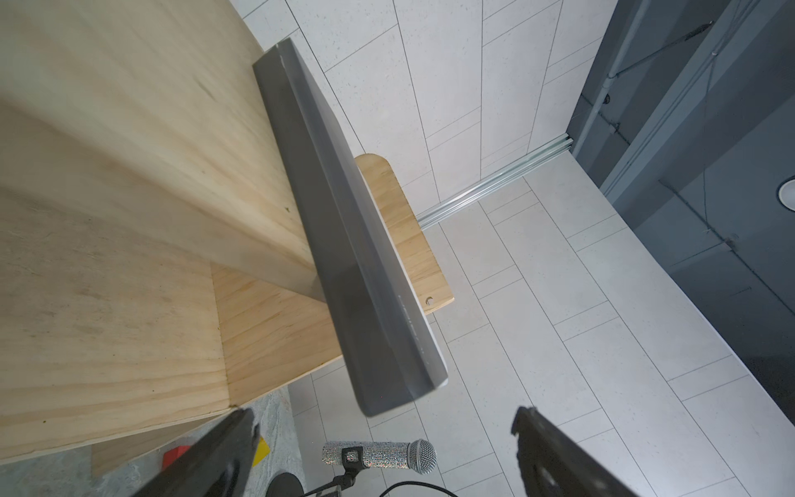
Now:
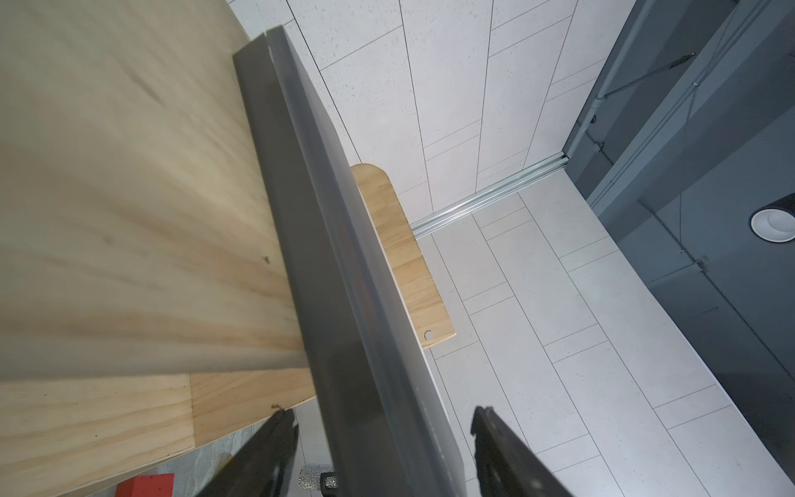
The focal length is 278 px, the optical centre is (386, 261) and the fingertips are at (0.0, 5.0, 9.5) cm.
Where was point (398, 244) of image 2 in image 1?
[400, 223]
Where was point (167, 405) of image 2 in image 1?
[206, 372]
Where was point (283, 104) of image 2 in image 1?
[294, 102]
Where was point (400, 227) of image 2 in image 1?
[401, 208]
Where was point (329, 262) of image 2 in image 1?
[333, 214]
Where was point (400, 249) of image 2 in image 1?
[402, 228]
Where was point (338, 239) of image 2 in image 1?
[339, 198]
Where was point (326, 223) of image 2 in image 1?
[329, 187]
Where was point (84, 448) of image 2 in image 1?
[144, 399]
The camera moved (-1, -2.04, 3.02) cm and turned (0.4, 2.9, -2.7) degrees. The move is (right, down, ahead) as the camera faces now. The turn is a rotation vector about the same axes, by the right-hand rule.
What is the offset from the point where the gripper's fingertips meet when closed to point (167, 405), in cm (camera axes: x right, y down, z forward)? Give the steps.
Match in image 1: (206, 372)
Lens distortion: small
Corrected for the turn = (206, 372) rotated by (-0.4, -2.9, 2.7) degrees = (179, 369)
Disparity in y = 369 − 405 = -36 px
Pixels from centre = 369 − 261 = 108 px
Depth = (focal length × move down − pixels from centre × move ahead) / disparity = (278 × (-2.04) − 108 × 3.02) / (-36) = (-567.12 − 326.16) / (-36) = -893.28 / (-36) = 24.8 cm
Right of the camera ≈ -19.6 cm
Down from the camera ≈ 12.0 cm
Offset = (right, down, depth) − fingertips = (-19.6, 12.0, 24.8) − (0.0, 5.0, 9.5) = (-19.6, 7.0, 15.3) cm
Between the fingers? no
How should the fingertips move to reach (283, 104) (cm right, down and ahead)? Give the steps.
Match in image 1: (294, 102)
Lens distortion: small, but non-square pixels can throw off triangulation
Depth ≈ 10.9 cm
Right of the camera ≈ -4.1 cm
Down from the camera ≈ -5.8 cm
Offset = (right, down, depth) − fingertips = (-4.1, -5.8, 10.9) − (0.0, 5.0, 9.5) = (-4.1, -10.8, 1.4) cm
Between the fingers? no
